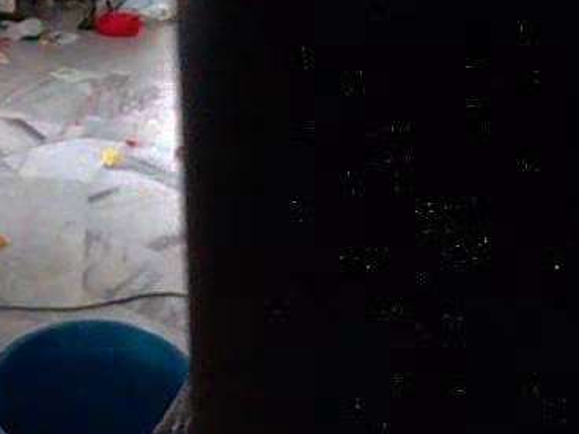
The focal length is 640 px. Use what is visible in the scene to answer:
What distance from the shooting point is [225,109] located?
0.153ft

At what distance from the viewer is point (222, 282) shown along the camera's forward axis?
1.93 inches

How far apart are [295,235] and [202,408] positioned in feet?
0.054

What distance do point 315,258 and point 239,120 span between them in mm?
12

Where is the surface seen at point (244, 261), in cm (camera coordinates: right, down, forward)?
(-0.3, 0.4, 4.9)

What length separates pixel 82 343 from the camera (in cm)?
87.6

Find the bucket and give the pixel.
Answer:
[82, 406]

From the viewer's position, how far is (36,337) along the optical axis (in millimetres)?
841

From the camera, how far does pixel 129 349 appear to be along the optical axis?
880 mm

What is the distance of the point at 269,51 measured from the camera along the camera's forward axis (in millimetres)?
47

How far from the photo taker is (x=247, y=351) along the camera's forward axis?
5.0 centimetres

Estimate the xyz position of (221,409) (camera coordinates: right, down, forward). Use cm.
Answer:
(-0.6, 1.6, 5.1)

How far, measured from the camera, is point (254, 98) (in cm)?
4.7
